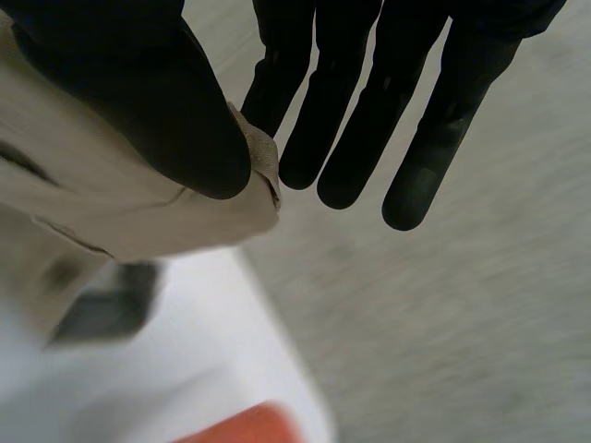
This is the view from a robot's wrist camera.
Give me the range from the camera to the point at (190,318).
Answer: 44.4 cm
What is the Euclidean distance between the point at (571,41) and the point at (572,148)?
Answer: 14.4 cm
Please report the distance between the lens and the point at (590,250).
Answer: 48.7 cm
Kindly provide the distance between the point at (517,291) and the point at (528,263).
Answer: 4.2 cm
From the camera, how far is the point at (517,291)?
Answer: 51.6 cm
